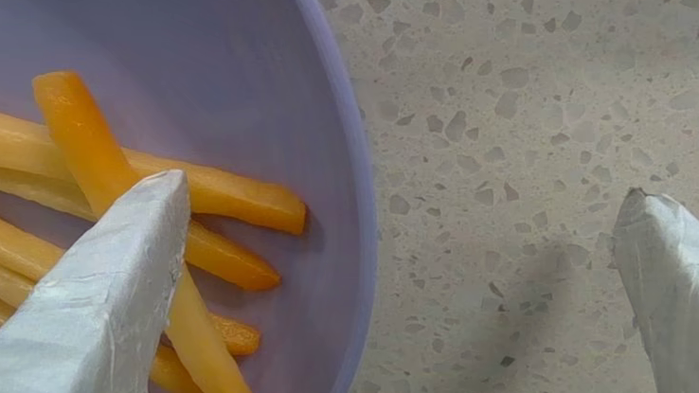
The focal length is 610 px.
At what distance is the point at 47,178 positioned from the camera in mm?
136

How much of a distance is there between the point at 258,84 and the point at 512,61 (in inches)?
2.03

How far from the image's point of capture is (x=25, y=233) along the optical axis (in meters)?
0.145

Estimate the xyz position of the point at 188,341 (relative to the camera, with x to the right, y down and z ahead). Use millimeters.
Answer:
(-35, 31, 131)

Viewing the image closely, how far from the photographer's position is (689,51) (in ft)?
0.398

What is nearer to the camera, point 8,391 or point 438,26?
point 8,391

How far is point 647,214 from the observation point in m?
0.113

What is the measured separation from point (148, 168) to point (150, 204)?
0.027 meters

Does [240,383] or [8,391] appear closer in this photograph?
[8,391]

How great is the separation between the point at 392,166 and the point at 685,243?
0.193 feet

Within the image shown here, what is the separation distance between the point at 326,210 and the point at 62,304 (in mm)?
60

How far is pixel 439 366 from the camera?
6.08 inches

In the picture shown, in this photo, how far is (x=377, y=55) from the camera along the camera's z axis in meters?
0.126

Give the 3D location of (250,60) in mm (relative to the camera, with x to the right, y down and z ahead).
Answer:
(-20, -27, 126)

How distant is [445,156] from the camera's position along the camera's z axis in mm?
133

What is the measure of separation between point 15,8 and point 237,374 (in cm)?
9.2

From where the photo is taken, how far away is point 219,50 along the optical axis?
12.7cm

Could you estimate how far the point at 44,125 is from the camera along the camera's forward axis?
13.3 centimetres

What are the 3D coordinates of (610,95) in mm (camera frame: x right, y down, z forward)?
(53, -20, 125)
